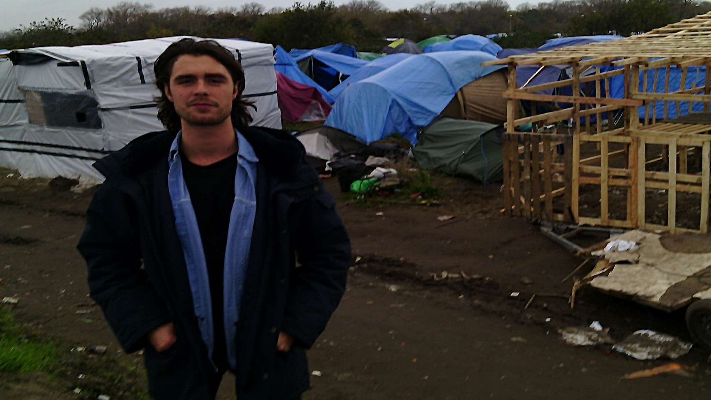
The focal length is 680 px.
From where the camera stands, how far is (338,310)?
20.1 feet

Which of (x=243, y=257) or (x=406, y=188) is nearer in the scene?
(x=243, y=257)

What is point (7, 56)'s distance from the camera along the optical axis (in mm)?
13445

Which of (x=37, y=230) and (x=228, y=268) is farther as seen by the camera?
(x=37, y=230)

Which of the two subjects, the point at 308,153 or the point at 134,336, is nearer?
the point at 134,336

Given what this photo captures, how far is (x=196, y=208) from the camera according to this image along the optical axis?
2377 millimetres

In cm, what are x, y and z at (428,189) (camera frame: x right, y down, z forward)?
(115, -17, 1062)

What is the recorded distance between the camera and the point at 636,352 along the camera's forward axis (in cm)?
497

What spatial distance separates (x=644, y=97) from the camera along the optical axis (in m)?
7.17

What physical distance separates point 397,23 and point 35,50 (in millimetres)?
48782

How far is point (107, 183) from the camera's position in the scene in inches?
91.4

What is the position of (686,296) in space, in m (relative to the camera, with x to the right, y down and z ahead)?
(2.51, 0.73, 5.14)

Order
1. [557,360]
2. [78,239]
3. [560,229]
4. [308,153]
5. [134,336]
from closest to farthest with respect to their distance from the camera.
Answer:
[134,336]
[557,360]
[560,229]
[78,239]
[308,153]

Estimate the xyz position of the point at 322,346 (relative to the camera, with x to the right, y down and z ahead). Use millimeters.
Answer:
(-253, 1133, 5227)

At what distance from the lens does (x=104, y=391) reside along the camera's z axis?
395cm

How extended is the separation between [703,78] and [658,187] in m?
8.19

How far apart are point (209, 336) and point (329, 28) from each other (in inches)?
1171

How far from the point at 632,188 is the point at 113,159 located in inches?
242

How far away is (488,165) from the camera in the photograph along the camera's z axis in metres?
11.3

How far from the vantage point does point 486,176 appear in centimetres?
1113

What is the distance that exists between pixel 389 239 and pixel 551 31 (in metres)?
54.8

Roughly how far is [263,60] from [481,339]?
1042 cm

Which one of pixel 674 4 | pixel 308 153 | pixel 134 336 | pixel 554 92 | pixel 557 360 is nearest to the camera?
pixel 134 336
